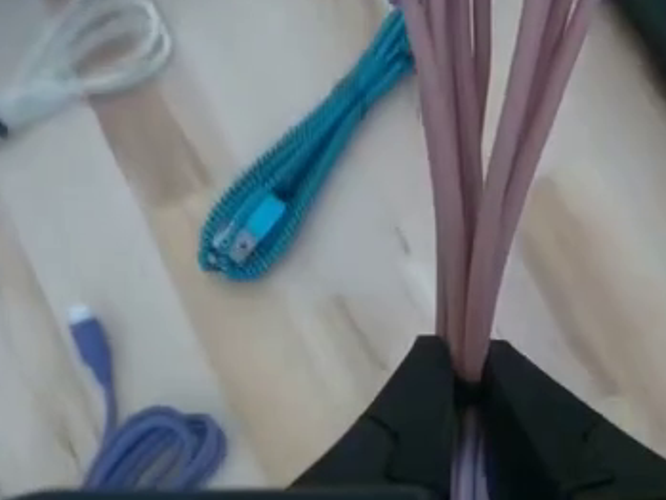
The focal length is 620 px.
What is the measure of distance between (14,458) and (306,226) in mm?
131

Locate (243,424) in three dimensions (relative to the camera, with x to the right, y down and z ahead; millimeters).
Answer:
(-32, 64, 233)

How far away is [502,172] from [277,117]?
184 mm

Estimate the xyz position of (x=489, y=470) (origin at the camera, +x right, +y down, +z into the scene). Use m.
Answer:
(0.022, 0.031, 0.086)

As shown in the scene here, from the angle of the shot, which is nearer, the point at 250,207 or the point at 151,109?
the point at 250,207

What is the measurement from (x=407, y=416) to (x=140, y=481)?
17.3 centimetres

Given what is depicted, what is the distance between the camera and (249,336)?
243mm

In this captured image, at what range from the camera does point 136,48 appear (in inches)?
10.79

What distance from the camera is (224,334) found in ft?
0.80

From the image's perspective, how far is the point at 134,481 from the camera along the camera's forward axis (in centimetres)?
21.9

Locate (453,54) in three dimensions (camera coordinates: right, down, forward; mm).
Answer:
(19, -31, 98)

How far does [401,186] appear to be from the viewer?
0.840 feet

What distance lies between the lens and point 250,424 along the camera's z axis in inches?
9.19

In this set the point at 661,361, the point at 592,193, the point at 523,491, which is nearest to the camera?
the point at 523,491

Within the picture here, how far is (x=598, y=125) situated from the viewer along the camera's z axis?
271mm

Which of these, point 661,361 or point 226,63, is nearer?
point 661,361

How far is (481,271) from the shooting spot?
0.10 meters

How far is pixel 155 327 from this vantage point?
242 millimetres

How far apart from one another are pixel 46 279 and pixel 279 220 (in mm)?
89

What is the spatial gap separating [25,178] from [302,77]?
11.6cm

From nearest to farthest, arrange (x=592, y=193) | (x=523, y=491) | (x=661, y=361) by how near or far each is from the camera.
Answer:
(x=523, y=491)
(x=661, y=361)
(x=592, y=193)

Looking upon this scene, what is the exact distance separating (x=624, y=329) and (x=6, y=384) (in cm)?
23.2

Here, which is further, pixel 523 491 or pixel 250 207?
pixel 250 207
